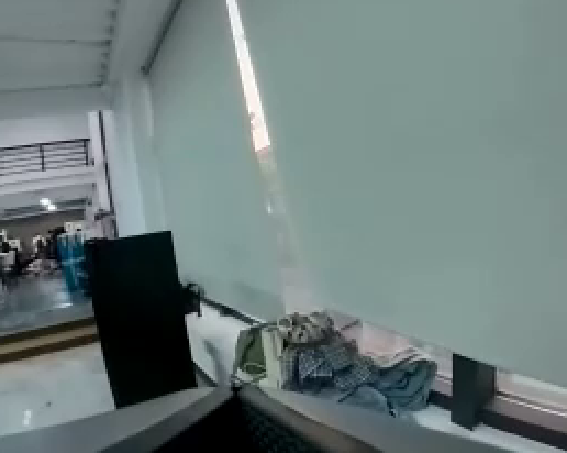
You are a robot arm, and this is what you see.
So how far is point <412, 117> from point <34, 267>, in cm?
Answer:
639.5 centimetres.
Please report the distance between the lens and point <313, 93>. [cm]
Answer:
109.9 centimetres.
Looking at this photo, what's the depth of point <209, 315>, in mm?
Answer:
2281 millimetres.
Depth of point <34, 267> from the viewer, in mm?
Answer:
4941 millimetres.
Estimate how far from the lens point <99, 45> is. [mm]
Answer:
2625 millimetres.
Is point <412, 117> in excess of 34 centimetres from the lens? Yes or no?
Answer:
Yes.
